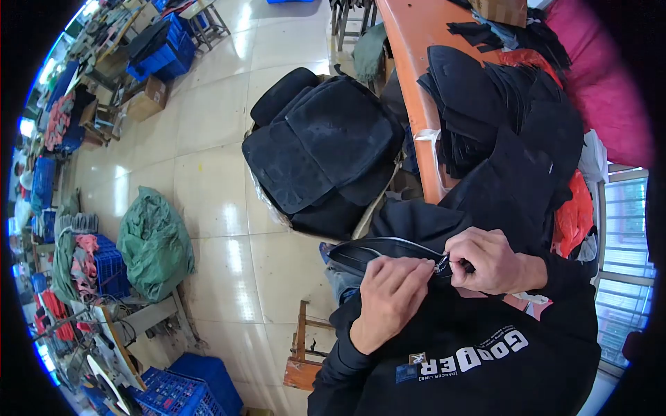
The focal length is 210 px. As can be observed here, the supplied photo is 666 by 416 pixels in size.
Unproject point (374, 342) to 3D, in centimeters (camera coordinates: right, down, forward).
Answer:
(5.2, 17.5, 24.7)

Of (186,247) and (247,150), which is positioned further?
(186,247)

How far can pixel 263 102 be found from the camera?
655mm

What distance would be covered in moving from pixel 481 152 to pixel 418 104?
0.231 metres

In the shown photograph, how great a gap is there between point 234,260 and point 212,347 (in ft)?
2.468

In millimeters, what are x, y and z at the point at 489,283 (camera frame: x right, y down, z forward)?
(182, 82, 193)

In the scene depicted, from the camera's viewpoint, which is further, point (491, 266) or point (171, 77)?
point (171, 77)

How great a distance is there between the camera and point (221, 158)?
47.95 inches

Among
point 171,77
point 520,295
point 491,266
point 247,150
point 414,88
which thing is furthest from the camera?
point 171,77

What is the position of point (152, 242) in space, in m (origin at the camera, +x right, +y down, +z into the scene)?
(-1.006, 0.161, 0.840)

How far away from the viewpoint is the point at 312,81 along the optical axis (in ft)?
2.207

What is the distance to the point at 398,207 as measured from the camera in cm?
42.4

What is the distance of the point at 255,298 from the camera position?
1204mm

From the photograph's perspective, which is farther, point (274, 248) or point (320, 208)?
point (274, 248)

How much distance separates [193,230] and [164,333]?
32.95 inches

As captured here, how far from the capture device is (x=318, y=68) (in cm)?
127.7

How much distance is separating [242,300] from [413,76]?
144.2 centimetres

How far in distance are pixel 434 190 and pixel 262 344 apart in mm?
1383

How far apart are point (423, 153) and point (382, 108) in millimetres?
247

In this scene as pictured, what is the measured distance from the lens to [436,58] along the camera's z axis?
43.8 cm

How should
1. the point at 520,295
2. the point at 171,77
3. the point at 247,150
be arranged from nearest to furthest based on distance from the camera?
the point at 520,295
the point at 247,150
the point at 171,77

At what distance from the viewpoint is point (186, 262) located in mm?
1132

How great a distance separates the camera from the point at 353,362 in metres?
0.271
